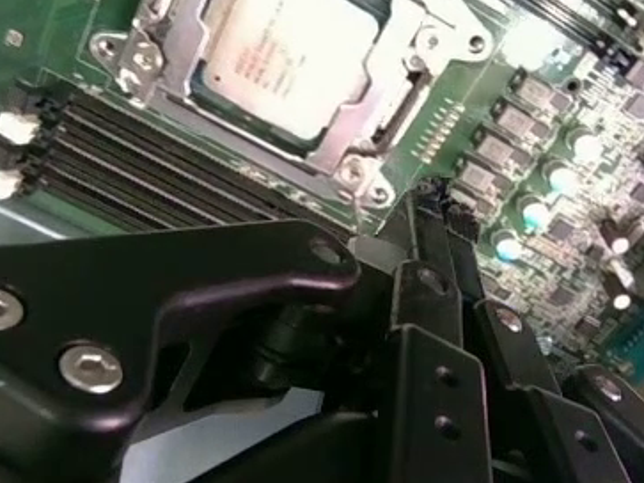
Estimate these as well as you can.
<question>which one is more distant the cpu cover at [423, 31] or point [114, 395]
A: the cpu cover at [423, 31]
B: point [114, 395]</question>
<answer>A</answer>
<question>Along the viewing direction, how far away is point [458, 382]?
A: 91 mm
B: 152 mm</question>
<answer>A</answer>
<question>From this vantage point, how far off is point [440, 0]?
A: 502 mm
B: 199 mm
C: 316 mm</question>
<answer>B</answer>
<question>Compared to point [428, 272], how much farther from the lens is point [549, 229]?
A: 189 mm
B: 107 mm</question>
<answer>B</answer>
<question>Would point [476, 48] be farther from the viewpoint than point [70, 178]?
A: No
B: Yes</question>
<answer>A</answer>
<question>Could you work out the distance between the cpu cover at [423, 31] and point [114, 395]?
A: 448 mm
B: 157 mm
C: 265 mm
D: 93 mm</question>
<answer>B</answer>
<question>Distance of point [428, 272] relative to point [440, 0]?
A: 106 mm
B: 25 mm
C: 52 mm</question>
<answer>A</answer>
